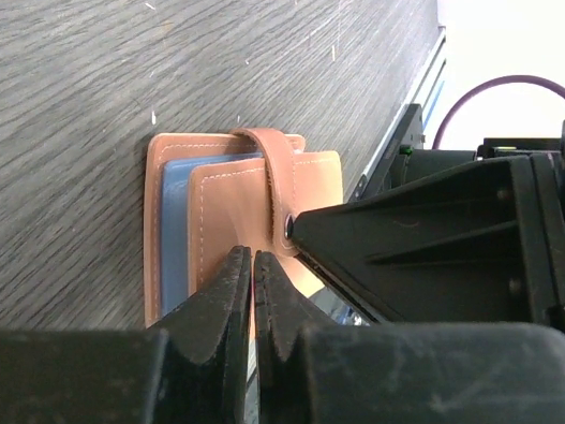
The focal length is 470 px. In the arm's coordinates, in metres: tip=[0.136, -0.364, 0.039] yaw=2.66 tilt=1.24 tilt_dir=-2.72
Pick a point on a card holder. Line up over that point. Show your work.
Card holder: at (173, 202)
Going straight down, the gripper lands at: (250, 259)
Gap right in the picture ~ -0.023 m
Gap up in the picture ~ 0.020 m
Picture right, in the arm's axes = (cos(yaw), sin(yaw)) = (cos(2.66), sin(2.66)) = (-0.886, 0.463)
Picture up, in the arm's axes = (-sin(yaw), cos(yaw)) = (-0.463, -0.886)
Move = gap right * picture right + gap up * picture up = -0.023 * (-0.886, 0.463) + 0.020 * (-0.463, -0.886) = (0.011, -0.028) m
Target = tip + move = (0.136, -0.364) + (0.011, -0.028) = (0.147, -0.392) m
Distance to move = sqrt(0.011**2 + (-0.028)**2) = 0.030 m
Lined up before the move (within 0.02 m)? 0.030 >= 0.02, so no
